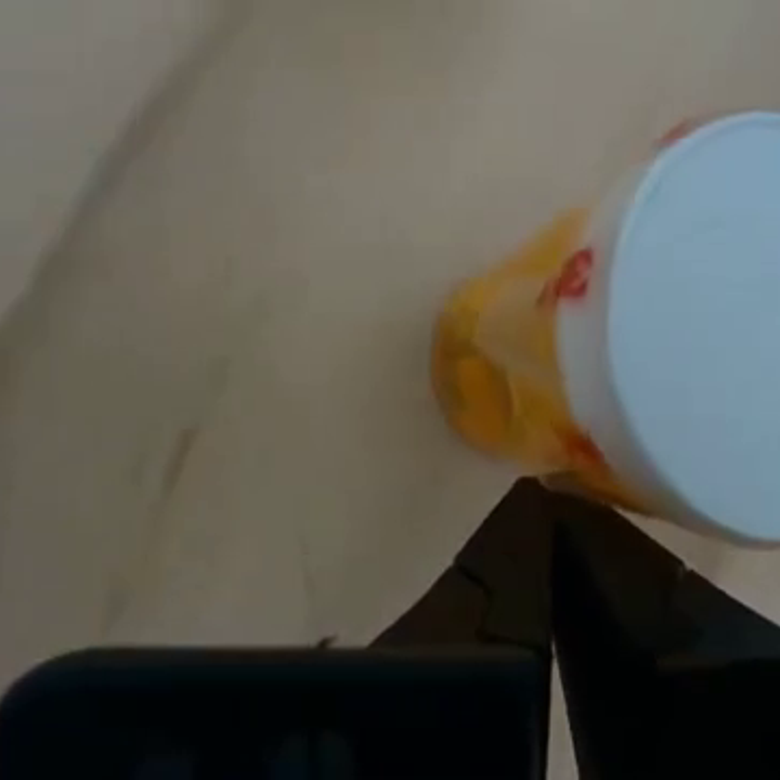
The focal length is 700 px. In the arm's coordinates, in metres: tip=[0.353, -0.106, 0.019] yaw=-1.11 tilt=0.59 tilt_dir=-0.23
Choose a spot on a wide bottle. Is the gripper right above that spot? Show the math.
Wide bottle: pixel (700, 336)
Going straight down, the gripper lands at: (552, 519)
Gap right in the picture ≈ -0.008 m, after correcting for the viewing angle (in raw pixels, the point is right of the landing spot)
Gap up in the picture ≈ 0.021 m
Picture right, in the arm's axes = (cos(yaw), sin(yaw)) = (cos(-1.11), sin(-1.11)) = (0.445, -0.896)
Picture up, in the arm's axes = (-sin(yaw), cos(yaw)) = (0.896, 0.445)
Move = gap right × picture right + gap up × picture up = -0.008 × (0.445, -0.896) + 0.021 × (0.896, 0.445) = (0.015, 0.017) m
Goal = tip + move = (0.353, -0.106) + (0.015, 0.017) = (0.368, -0.089) m
Length of the move = √(0.015² + 0.017²) = 0.023 m
Lined up (within 0.02 m)? 0.023 ≥ 0.02, so no
